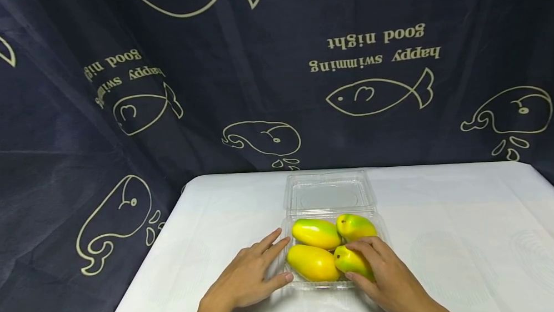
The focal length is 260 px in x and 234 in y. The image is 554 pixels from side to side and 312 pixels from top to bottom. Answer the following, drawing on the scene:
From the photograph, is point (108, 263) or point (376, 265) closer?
point (376, 265)

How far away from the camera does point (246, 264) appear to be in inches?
19.07

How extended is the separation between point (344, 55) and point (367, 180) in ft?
1.29

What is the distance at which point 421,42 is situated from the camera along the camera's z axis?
1.526 ft

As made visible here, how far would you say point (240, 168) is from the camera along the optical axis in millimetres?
844

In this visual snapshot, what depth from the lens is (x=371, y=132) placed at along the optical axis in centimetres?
63.6

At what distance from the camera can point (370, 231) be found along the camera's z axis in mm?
537

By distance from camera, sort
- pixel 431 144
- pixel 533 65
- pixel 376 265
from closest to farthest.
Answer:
pixel 376 265
pixel 533 65
pixel 431 144

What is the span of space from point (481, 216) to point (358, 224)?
0.32m

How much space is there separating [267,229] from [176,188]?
0.38m

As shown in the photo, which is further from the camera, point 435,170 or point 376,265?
point 435,170

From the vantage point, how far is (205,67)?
0.57 meters

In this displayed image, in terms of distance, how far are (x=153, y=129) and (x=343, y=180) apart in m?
0.56

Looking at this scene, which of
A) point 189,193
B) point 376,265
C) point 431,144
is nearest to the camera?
point 376,265

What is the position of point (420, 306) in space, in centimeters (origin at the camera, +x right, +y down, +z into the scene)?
(20.6, 24.0, 37.2)

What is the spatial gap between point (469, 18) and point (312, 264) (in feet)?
1.91

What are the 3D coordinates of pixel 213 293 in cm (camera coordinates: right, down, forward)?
(-10.5, 25.4, 45.4)

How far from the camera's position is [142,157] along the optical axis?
68.3cm

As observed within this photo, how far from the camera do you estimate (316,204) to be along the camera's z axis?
694mm

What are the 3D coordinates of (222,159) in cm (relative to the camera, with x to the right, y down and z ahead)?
(-17.1, 1.2, 83.0)

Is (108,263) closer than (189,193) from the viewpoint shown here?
Yes

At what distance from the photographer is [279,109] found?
1.994 ft

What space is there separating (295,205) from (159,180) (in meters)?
0.39
